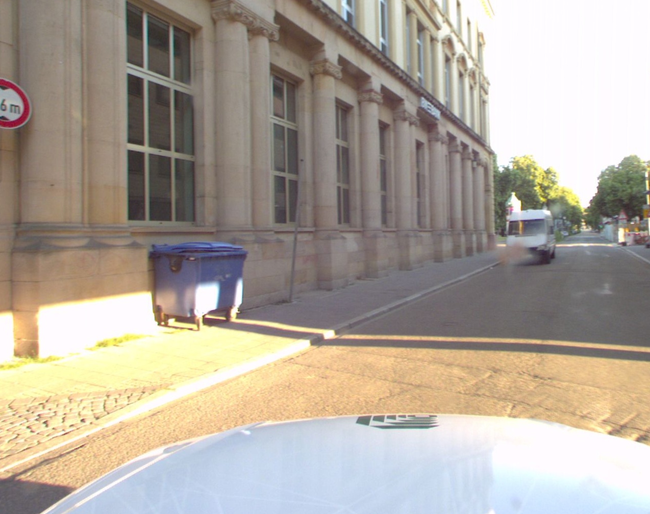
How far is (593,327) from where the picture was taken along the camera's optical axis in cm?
721

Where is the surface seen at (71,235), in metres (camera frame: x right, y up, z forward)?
(-3.21, 0.30, 6.91)

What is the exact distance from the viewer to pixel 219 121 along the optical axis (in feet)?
32.5

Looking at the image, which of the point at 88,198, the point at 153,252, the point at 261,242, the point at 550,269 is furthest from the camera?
the point at 550,269

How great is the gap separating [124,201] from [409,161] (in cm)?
1279

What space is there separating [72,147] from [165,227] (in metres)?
2.29

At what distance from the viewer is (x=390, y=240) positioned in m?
17.7

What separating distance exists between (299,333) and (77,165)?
3877 millimetres

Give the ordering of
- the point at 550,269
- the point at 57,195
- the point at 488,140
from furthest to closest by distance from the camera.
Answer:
the point at 488,140, the point at 550,269, the point at 57,195

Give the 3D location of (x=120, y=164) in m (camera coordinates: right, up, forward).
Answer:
(-2.90, 1.34, 7.57)

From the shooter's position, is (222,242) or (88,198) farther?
(222,242)

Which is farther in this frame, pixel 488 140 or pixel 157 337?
pixel 488 140

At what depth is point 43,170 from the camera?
6705 millimetres

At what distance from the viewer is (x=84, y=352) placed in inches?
273

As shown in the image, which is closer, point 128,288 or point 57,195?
point 57,195

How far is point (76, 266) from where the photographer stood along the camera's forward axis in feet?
22.6

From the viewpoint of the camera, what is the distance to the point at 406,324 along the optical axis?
8434 mm

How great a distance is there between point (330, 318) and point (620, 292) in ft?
22.9

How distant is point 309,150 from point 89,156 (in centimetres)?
665

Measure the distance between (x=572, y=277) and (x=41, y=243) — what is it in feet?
44.1

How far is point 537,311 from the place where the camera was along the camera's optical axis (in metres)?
8.84

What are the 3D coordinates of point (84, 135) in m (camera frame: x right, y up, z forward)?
(-3.25, 1.67, 7.23)

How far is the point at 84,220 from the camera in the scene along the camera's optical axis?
728cm
